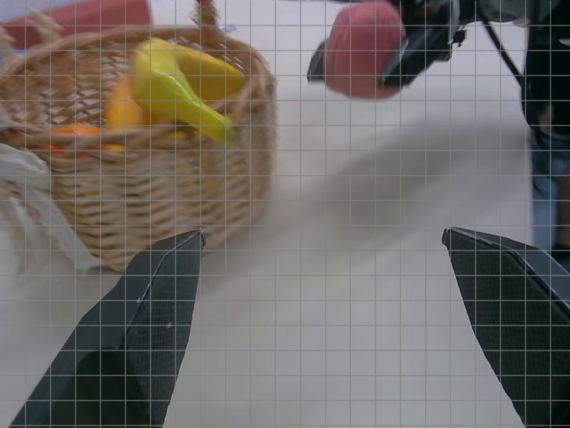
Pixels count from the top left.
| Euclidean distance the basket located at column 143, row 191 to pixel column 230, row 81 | 0.129 meters |
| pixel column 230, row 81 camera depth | 0.268 meters |
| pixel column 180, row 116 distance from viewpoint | 0.172 meters |
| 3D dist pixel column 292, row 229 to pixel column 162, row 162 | 0.118 meters |
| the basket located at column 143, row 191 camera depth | 0.181 meters |
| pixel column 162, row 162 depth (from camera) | 0.176 meters |
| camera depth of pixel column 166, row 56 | 0.195 meters |
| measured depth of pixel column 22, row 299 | 0.230 meters |
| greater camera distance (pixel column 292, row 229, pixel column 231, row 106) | pixel column 292, row 229 |
